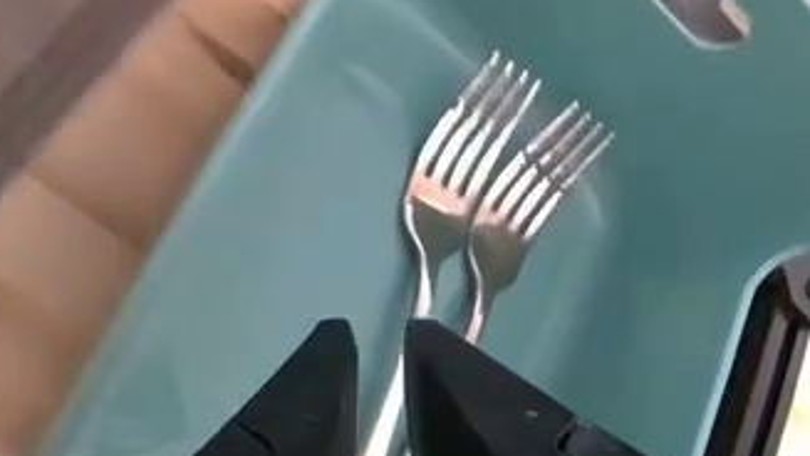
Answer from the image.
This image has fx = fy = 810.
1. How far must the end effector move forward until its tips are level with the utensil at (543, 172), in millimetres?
About 125 millimetres.
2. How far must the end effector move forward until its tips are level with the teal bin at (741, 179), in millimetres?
About 99 millimetres.
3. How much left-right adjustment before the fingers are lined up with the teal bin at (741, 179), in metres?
0.099 metres to the right, roughly.
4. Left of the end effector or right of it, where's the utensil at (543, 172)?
Right, that's it.
